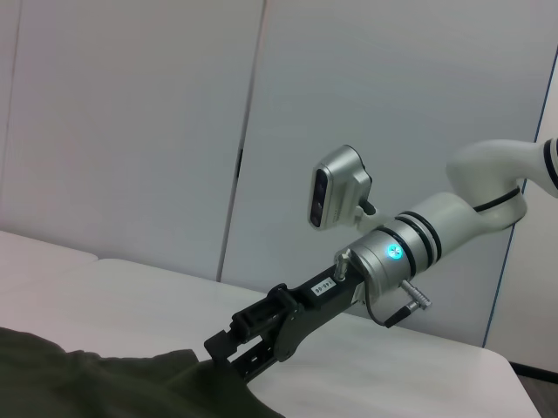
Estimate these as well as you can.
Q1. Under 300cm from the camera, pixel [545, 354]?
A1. yes

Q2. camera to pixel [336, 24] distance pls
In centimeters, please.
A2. I'd estimate 73.9cm.

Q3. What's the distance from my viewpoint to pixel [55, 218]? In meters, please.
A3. 0.858m or so.

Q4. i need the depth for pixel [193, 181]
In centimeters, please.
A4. It's about 80.7cm away.

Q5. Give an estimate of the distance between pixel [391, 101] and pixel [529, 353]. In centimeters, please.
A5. About 171.6cm, straight-line.

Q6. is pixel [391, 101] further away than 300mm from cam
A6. yes

